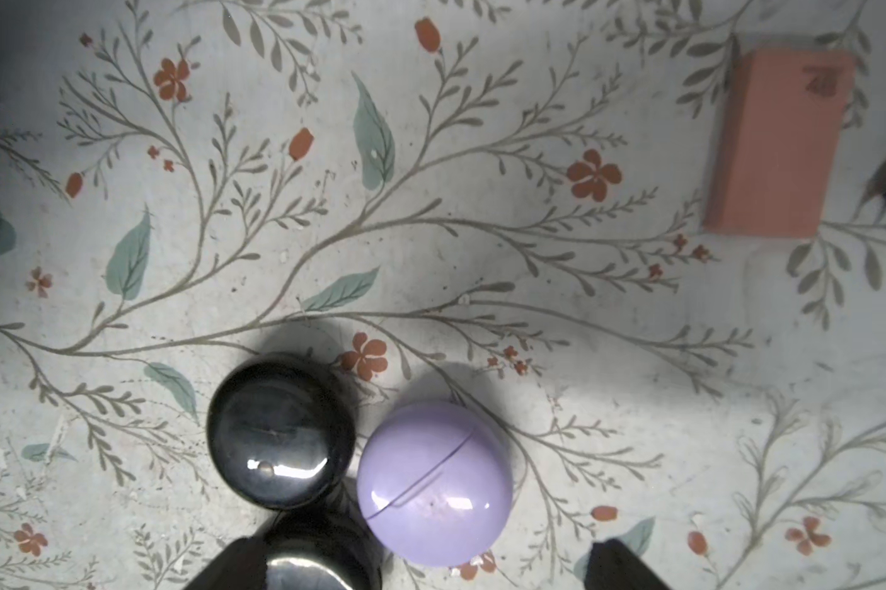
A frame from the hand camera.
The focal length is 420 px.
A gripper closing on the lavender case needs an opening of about 4.8 centimetres.
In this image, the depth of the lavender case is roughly 12.5 centimetres.
